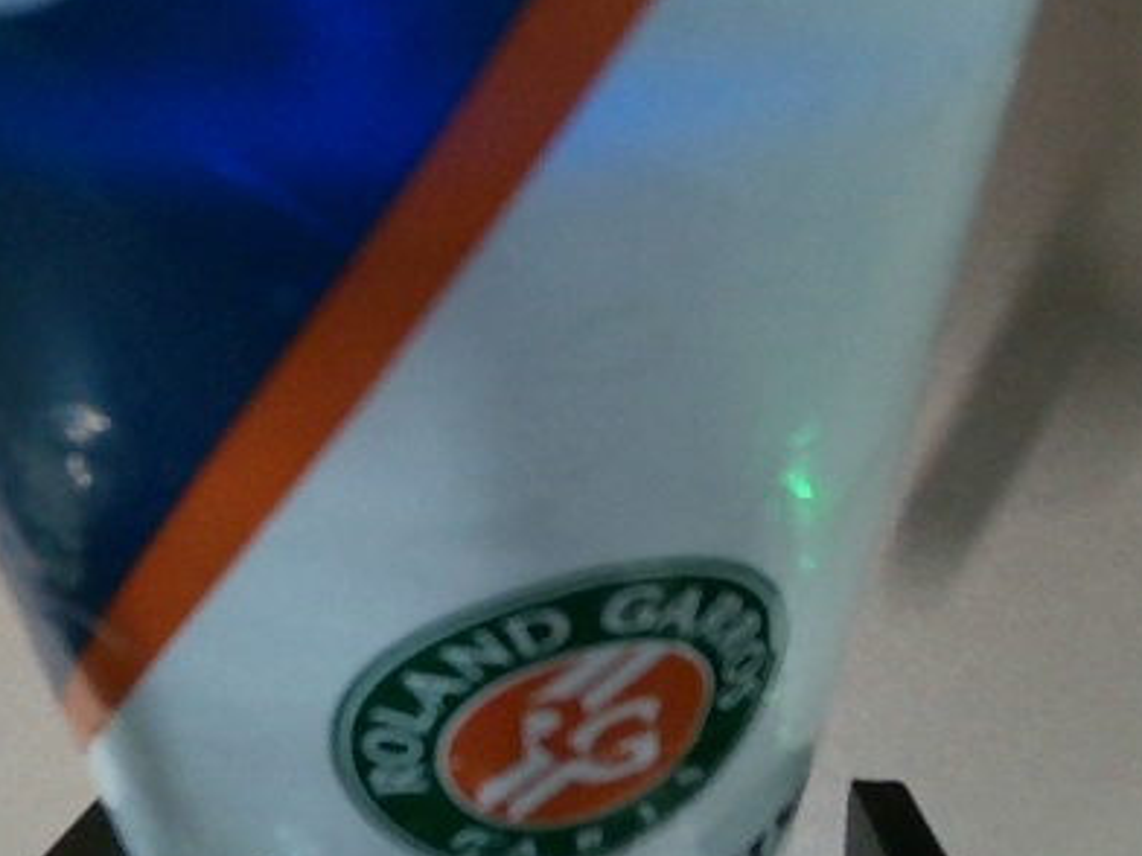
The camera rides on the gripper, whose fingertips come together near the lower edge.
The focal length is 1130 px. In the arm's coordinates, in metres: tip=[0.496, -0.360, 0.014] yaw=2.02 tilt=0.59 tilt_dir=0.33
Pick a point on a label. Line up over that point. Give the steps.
Label: pixel (549, 723)
Where the gripper would land: (534, 701)
Gap right in the picture ≈ 0.013 m
Gap up in the picture ≈ 0.097 m
Picture right, in the arm's axes = (cos(yaw), sin(yaw)) = (cos(2.02), sin(2.02)) = (-0.434, 0.901)
Picture up, in the arm's axes = (-sin(yaw), cos(yaw)) = (-0.901, -0.434)
Move = gap right × picture right + gap up × picture up = 0.013 × (-0.434, 0.901) + 0.097 × (-0.901, -0.434) = (-0.093, -0.030) m
Goal = tip + move = (0.496, -0.360) + (-0.093, -0.030) = (0.403, -0.390) m
Length of the move = √((-0.093)² + (-0.030)²) = 0.098 m
Already lined up (within 0.02 m)? 0.098 ≥ 0.02, so no
